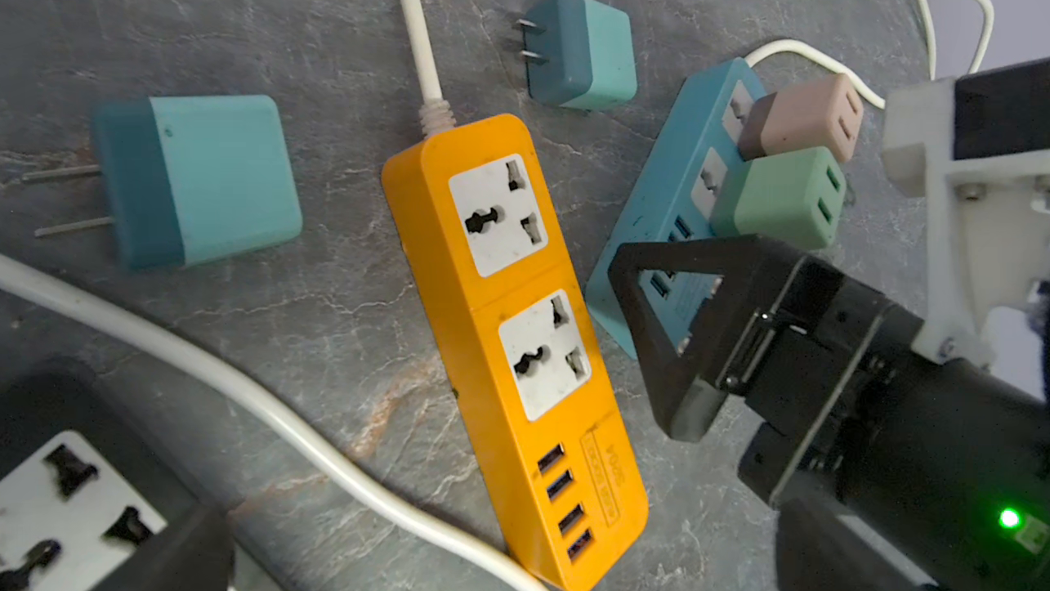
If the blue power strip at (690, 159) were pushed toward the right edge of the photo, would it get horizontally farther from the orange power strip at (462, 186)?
yes
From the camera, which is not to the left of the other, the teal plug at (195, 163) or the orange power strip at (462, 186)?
the orange power strip
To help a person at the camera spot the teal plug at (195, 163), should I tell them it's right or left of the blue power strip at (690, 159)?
left
